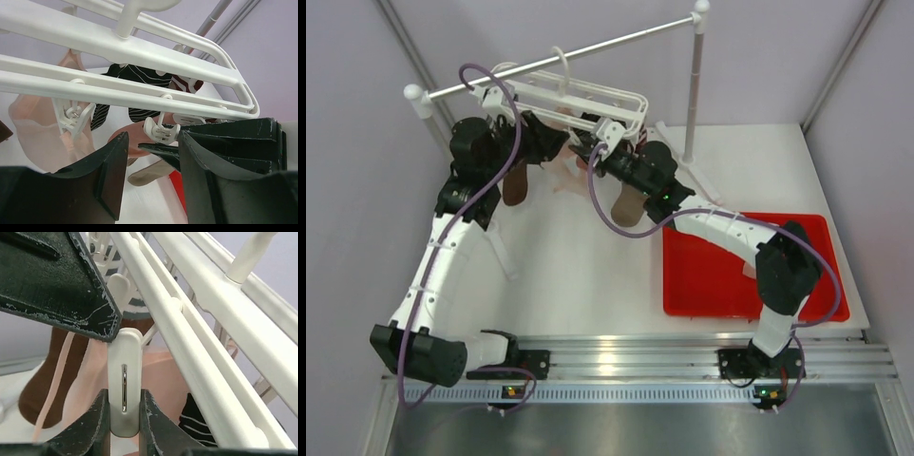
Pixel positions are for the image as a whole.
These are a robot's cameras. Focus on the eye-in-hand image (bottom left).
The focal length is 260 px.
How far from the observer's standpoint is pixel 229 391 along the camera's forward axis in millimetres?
90

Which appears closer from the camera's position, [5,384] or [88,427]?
[88,427]

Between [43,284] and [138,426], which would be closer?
[43,284]

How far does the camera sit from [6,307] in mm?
82

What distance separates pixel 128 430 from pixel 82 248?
7.9 cm

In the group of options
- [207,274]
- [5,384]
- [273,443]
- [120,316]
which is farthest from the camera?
[5,384]

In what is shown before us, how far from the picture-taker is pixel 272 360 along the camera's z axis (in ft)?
0.41

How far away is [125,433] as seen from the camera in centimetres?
11.7

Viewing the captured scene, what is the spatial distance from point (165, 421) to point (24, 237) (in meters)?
0.08

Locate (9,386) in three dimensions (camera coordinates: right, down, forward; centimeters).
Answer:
(-29.8, 8.9, 52.9)

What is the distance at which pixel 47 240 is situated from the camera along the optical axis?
86 mm

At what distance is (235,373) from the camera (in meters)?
0.10

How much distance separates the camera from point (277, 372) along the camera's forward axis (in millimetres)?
124

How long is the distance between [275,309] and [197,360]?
4.50 inches

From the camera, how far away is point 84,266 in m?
0.09

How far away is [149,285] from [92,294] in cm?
4.0

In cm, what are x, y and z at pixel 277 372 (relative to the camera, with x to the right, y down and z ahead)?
(6.0, 1.3, 12.3)

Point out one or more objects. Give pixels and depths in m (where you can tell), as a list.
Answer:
- pink sock (156, 375)
- hanger (230, 312)
- taupe sock (47, 382)
- dark striped cuff (199, 422)
- black wedge (8, 259): 0.082 m
